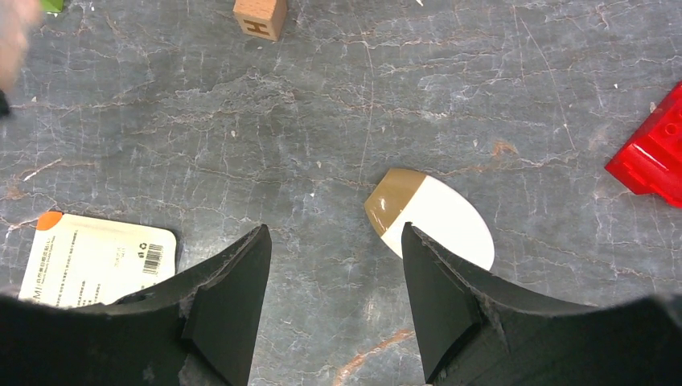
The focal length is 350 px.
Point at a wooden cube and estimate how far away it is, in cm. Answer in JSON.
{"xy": [266, 26], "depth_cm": 26.3}
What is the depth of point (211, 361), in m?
0.080
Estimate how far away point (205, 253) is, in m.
0.266
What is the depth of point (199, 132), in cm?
27.6
